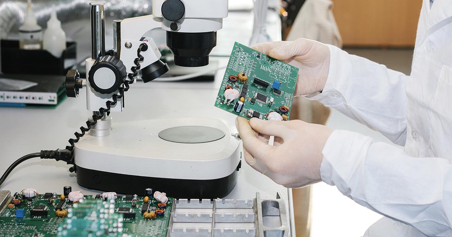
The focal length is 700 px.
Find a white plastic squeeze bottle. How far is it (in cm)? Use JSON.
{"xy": [54, 36], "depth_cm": 155.7}
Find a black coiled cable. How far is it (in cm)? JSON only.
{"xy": [107, 104], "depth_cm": 106.9}
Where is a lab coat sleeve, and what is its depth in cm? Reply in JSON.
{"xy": [367, 93], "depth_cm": 119.5}
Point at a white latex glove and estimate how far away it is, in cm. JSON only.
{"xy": [285, 149], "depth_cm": 98.6}
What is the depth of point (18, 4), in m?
1.671
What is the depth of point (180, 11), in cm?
98.4
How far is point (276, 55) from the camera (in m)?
1.105
